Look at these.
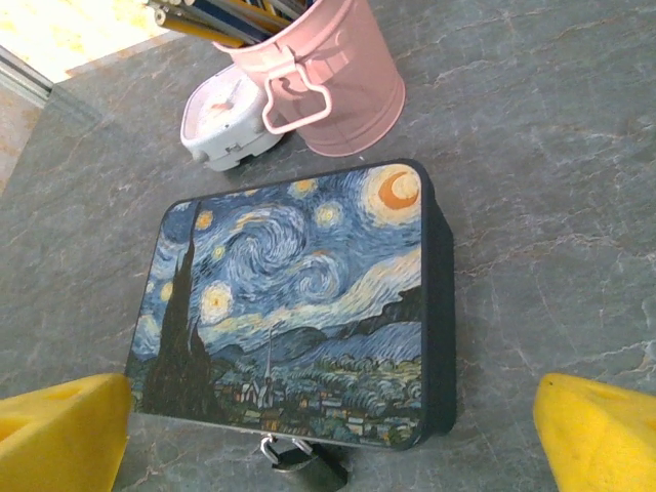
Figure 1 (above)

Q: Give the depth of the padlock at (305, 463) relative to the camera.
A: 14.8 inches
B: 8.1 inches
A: B: 8.1 inches
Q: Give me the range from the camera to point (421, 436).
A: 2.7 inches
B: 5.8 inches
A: B: 5.8 inches
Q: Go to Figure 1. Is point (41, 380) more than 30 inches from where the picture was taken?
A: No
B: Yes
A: A: No
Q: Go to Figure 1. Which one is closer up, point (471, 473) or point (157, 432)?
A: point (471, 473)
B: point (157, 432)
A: A: point (471, 473)
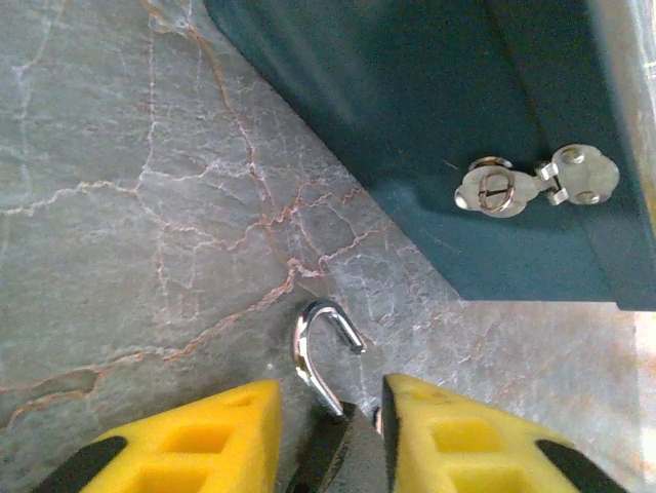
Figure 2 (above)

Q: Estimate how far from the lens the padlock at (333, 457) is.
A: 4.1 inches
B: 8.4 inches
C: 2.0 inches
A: A: 4.1 inches
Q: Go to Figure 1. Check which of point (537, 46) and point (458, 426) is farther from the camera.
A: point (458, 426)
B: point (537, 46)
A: B: point (537, 46)
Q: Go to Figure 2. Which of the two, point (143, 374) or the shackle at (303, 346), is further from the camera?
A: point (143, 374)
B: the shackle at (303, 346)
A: B: the shackle at (303, 346)
